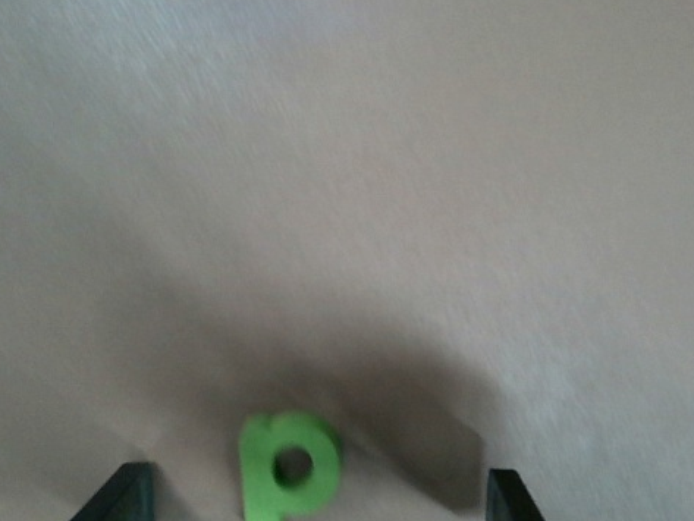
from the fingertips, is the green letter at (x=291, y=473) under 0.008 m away no
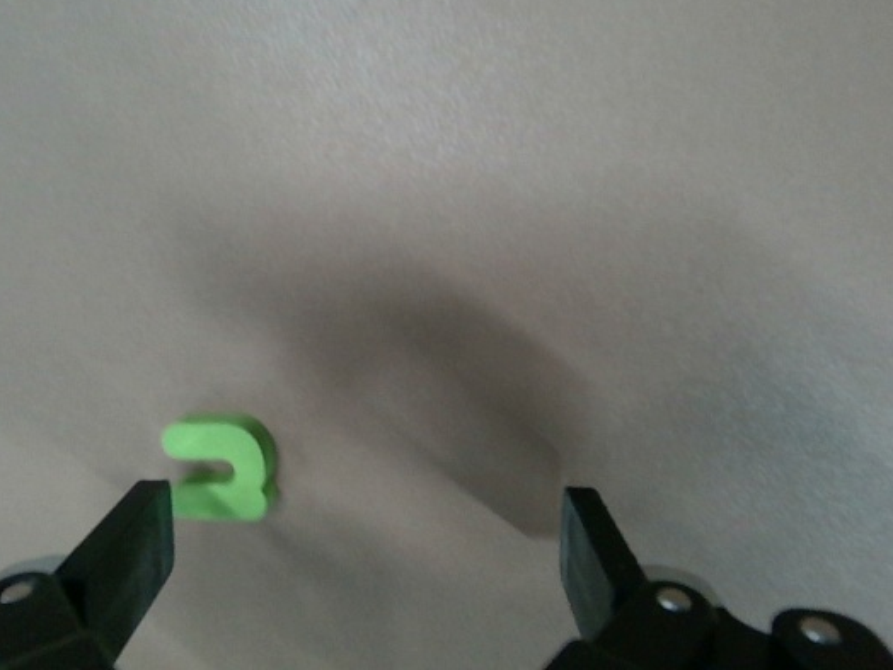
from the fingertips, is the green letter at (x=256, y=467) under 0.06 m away yes
